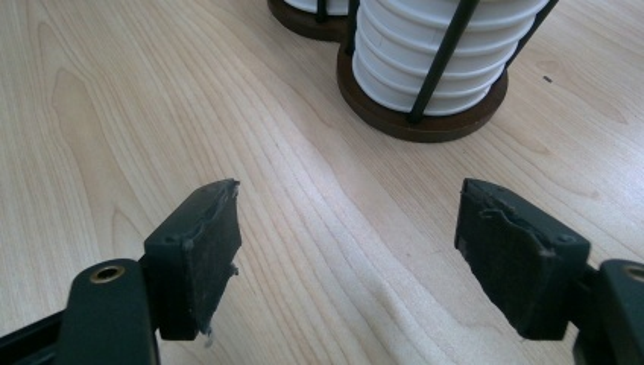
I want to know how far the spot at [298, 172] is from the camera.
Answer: Approx. 18.6 centimeters.
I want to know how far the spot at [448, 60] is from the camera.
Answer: Approx. 14.3 centimeters.
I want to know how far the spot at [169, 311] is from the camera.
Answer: Approx. 6.8 centimeters.
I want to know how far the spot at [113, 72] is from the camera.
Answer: Approx. 22.4 centimeters.
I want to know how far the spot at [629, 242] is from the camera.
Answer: Approx. 16.6 centimeters.
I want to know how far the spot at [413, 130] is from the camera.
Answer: Approx. 18.7 centimeters.
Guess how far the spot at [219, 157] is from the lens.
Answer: Approx. 19.1 centimeters.
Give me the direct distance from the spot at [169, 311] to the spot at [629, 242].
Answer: Approx. 21.2 centimeters.
